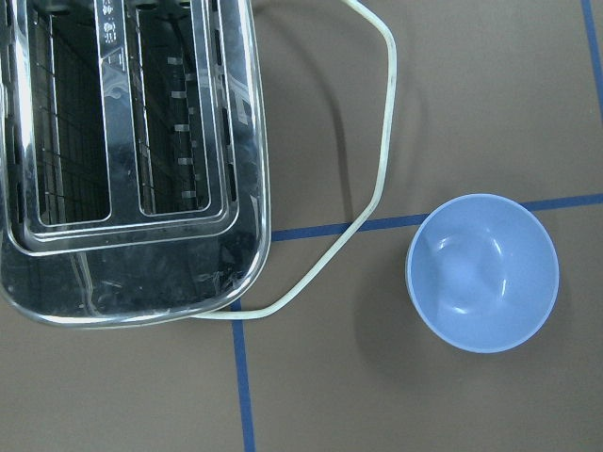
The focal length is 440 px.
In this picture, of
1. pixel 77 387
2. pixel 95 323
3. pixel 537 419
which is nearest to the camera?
pixel 95 323

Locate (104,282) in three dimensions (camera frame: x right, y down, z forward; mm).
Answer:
(-105, 29, 233)

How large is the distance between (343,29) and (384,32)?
0.055 m

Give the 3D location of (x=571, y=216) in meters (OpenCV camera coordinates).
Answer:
(0.276, -0.012, 0.446)

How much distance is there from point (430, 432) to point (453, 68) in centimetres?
36.1

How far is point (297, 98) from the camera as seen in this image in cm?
43.1

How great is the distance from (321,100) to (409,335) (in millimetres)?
246

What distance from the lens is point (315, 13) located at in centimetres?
43.7

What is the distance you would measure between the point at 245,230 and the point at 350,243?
0.200m

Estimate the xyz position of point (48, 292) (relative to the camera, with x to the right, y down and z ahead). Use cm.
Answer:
(-13.4, 3.4, 23.1)

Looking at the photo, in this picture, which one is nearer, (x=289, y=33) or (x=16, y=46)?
(x=16, y=46)

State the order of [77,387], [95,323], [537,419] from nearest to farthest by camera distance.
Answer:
1. [95,323]
2. [77,387]
3. [537,419]

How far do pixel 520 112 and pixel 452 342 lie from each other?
0.812ft

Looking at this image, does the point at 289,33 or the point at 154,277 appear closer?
the point at 154,277

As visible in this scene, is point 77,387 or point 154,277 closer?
point 154,277

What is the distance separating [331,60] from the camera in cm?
43.5

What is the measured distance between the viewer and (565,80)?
452 mm

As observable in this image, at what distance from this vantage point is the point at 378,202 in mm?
431

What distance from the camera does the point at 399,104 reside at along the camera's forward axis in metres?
0.438

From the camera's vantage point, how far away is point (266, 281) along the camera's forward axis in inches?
16.39

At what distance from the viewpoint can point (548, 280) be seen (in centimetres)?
38.6

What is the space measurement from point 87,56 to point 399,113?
0.922 ft

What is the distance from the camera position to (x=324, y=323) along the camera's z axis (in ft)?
1.368
